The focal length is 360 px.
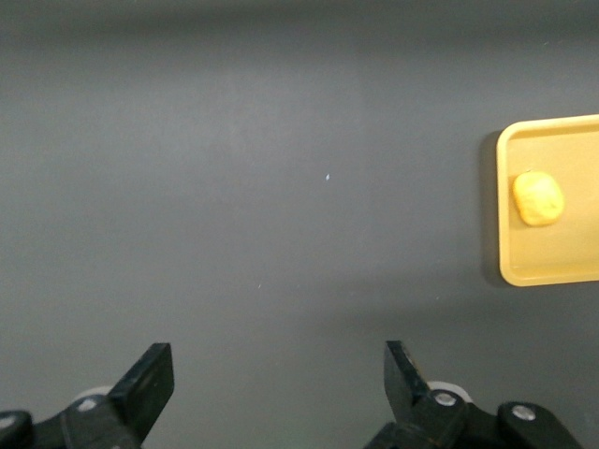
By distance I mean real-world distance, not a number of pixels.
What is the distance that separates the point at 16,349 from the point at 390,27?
2.821 ft

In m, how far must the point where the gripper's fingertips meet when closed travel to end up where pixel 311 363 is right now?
0.512

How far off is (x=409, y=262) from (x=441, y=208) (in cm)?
10.5

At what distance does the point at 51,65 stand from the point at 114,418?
693mm

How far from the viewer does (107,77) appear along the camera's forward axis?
23.37 inches

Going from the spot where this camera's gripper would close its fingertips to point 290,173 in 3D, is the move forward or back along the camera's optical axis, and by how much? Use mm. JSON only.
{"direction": "forward", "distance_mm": 440}

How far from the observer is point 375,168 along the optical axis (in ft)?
1.966

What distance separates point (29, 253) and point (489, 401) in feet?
2.819

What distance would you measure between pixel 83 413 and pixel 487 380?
0.697m

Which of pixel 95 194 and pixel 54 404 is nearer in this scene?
pixel 95 194

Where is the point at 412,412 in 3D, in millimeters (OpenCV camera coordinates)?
(31, 52, 103)

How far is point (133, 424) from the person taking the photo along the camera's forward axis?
0.387 ft

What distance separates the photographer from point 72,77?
59.5 cm

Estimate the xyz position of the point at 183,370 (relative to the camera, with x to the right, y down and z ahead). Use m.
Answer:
(-0.215, 0.258, 0.653)

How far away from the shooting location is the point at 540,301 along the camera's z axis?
2.027 feet

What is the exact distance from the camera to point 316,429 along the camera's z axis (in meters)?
0.659

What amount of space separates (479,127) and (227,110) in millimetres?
412

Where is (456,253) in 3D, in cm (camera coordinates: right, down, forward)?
(26.1, 4.3, 61.2)

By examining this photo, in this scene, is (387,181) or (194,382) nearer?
(387,181)

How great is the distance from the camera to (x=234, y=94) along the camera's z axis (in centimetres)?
59.1

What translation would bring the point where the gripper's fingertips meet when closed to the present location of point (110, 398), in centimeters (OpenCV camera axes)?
(-5.0, -0.9, -5.2)

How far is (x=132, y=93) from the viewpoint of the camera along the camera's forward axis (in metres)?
0.596

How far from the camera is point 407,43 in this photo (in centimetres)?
57.4

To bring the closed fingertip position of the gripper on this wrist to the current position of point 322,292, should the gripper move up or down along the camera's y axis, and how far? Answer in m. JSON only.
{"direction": "down", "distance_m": 0.048}

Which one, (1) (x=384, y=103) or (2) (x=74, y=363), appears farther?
(2) (x=74, y=363)
